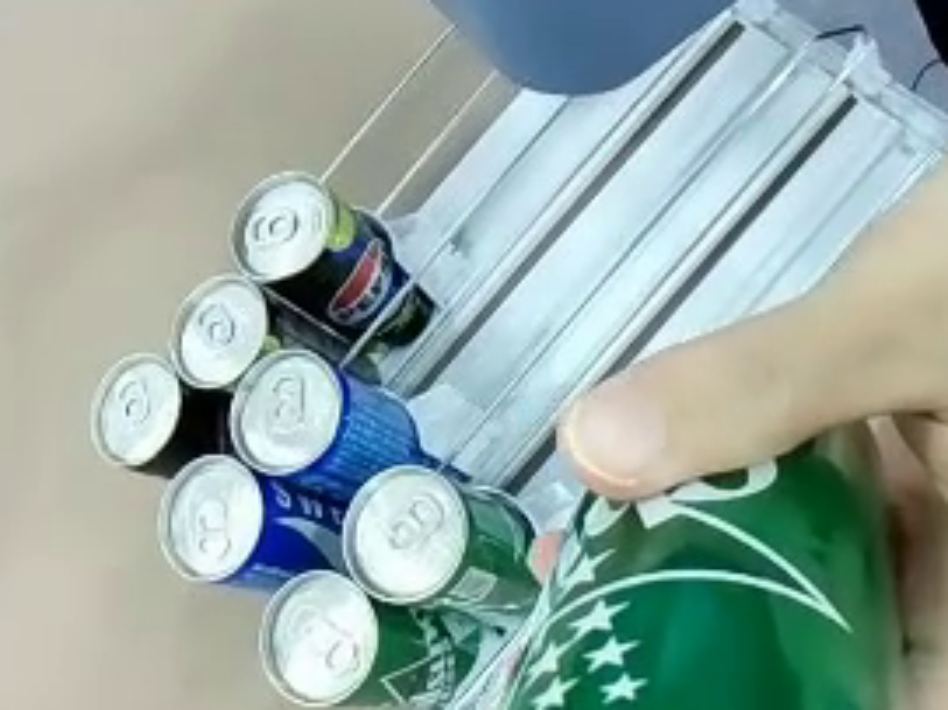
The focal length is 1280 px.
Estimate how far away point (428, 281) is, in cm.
64.2
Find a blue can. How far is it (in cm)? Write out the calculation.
Position in the image: (236, 526)
Edges: (250, 470), (250, 585)
Size in the image = 585 − 470 = 115 px
Actual size ≈ 4.6 cm
Distance from the camera = focal length × actual size ÷ size in the image = 1280 × 4.6 ÷ 115 = 51.2 cm
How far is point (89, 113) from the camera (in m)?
0.750
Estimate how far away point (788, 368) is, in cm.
19.4
